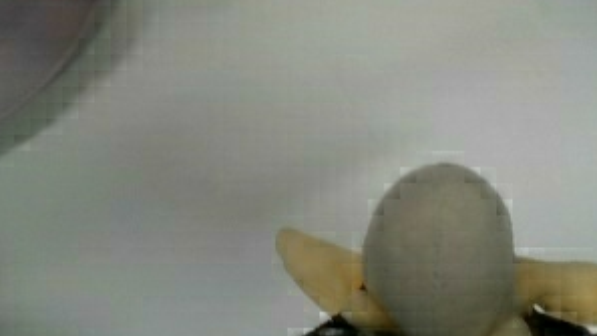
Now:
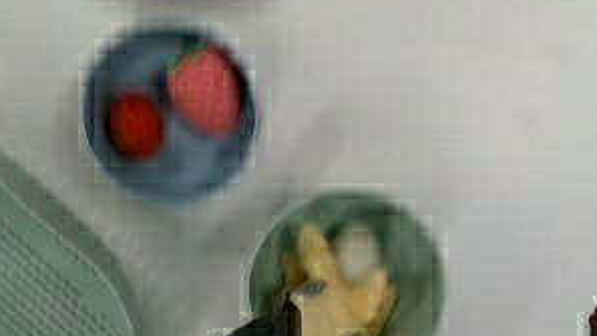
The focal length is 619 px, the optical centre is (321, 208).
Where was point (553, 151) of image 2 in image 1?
out of view
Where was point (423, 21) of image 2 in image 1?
out of view
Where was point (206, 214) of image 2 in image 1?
out of view
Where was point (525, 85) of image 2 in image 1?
out of view
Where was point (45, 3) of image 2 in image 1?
out of view
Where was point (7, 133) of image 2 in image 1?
out of view
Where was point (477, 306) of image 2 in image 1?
out of view
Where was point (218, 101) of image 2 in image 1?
out of view
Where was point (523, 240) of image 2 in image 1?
out of view
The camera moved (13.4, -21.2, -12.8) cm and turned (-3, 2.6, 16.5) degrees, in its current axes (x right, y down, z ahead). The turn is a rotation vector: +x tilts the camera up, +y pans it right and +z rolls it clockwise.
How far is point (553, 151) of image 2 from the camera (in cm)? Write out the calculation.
In image 1: out of view, so can't triangulate
Depth ≈ 43.7 cm
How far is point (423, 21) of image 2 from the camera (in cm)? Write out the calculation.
In image 1: out of view, so can't triangulate
Depth ≈ 44.2 cm
